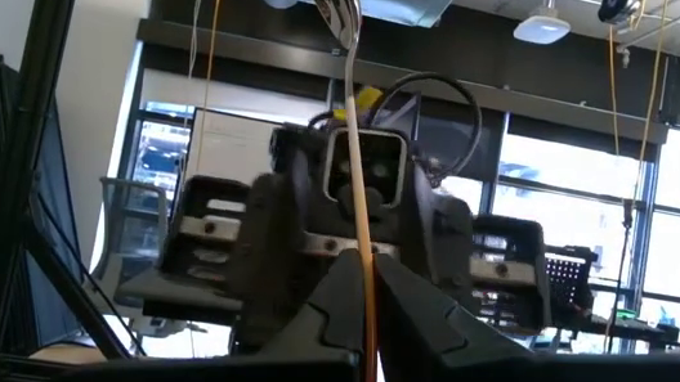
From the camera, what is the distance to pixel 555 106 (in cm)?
363.5

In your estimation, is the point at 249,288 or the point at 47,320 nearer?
the point at 249,288

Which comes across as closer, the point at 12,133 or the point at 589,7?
the point at 12,133

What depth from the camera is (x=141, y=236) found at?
2167 millimetres

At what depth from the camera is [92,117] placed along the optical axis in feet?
10.445

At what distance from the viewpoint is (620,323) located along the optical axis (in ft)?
7.709

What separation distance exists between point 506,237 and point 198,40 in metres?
3.786

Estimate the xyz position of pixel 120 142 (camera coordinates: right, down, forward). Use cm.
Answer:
(-175.8, -39.1, 330.2)

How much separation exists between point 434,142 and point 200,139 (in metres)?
1.933

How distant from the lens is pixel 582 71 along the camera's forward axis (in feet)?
12.032

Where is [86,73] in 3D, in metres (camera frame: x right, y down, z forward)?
(-1.943, -0.899, 3.160)

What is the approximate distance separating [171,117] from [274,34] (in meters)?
1.129

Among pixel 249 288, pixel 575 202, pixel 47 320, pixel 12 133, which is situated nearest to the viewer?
pixel 249 288

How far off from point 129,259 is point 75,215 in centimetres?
131.7

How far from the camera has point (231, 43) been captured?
3528 millimetres

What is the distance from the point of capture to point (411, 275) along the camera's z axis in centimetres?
8.8

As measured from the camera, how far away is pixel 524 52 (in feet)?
11.959

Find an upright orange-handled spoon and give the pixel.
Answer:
(358, 185)
